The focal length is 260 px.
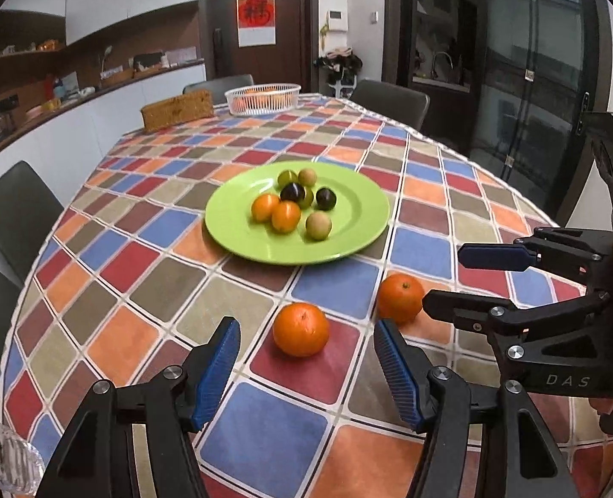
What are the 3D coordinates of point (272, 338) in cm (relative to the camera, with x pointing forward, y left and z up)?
(19.3, 2.6, -6.9)

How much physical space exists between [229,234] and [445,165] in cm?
42.8

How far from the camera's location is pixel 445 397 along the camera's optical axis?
0.061 meters

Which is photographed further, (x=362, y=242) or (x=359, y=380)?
(x=362, y=242)

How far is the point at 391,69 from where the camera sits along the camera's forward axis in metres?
1.524

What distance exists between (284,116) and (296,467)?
0.787m

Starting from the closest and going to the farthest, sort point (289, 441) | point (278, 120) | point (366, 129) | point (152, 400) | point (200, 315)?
point (152, 400), point (289, 441), point (200, 315), point (366, 129), point (278, 120)

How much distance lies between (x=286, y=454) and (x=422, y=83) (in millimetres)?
2369

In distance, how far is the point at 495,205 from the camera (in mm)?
349

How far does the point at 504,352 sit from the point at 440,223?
10.04 inches

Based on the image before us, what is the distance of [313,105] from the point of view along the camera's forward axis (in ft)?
2.768

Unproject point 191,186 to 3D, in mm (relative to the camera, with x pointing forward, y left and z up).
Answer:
(385, 185, 101)

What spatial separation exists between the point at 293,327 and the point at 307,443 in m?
0.080

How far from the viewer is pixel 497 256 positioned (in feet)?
0.464

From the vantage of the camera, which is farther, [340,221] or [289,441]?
[340,221]

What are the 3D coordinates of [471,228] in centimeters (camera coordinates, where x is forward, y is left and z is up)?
(29.8, -21.9, 2.9)

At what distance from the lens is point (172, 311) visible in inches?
8.23

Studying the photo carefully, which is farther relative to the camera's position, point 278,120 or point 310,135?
point 278,120

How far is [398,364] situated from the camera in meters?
0.083

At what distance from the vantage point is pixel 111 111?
1249mm

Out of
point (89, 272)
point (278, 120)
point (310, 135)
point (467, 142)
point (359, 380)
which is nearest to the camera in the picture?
point (359, 380)

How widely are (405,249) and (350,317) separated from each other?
10.7 centimetres

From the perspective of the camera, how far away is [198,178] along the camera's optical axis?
0.403 metres
